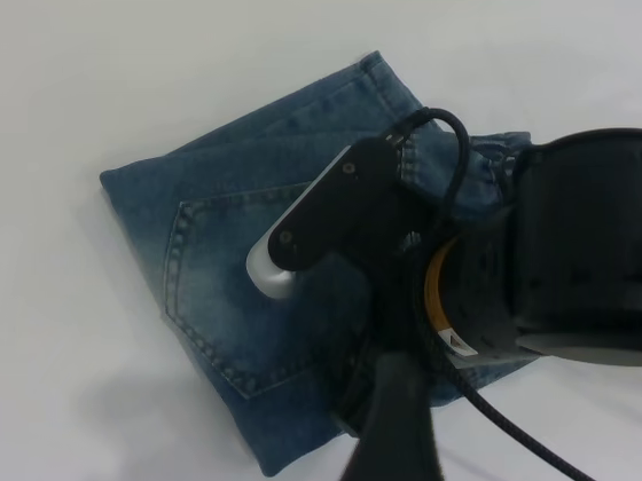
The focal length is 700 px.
(1) Out of pixel x=194, y=176 and pixel x=610, y=34, which is closer in?
Options: pixel x=610, y=34 | pixel x=194, y=176
Solution: pixel x=194, y=176
(2) Out of pixel x=24, y=211 and pixel x=612, y=91, which is closer in?
Options: pixel x=612, y=91 | pixel x=24, y=211
Solution: pixel x=24, y=211
(3) Pixel x=194, y=176 and the pants at pixel x=206, y=246: distance?
Options: 20 mm | 10 mm | 89 mm | 42 mm
Solution: 42 mm
(4) Camera distance of the pants at pixel x=206, y=246?
Options: 399 mm | 612 mm | 938 mm
Solution: 399 mm
(5) From where this photo was taken, how far away is pixel x=181, y=188?
Options: 288 mm | 205 mm | 146 mm | 405 mm
Solution: 405 mm
